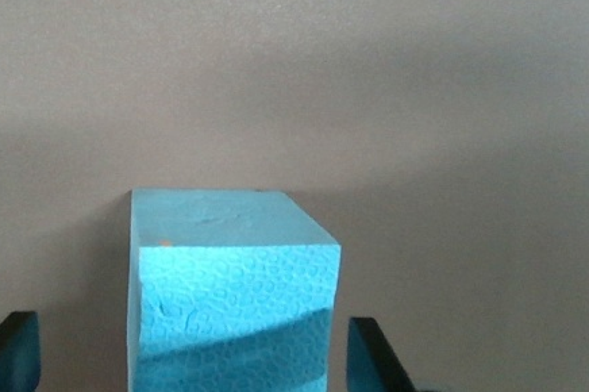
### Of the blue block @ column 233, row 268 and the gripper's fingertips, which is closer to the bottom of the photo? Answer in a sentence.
The gripper's fingertips are nearer the bottom of the photo than the blue block @ column 233, row 268.

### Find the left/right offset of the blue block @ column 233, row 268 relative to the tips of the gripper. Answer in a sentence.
Compared with the fingertips, the blue block @ column 233, row 268 sits off to the side by 1.2 centimeters to the right.

